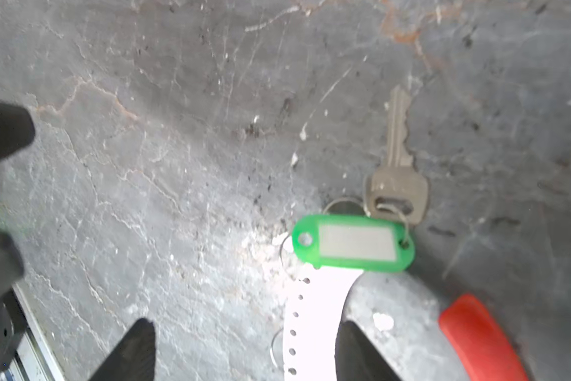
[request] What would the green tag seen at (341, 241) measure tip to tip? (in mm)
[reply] 49 mm.
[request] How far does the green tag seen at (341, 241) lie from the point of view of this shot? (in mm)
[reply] 138 mm.
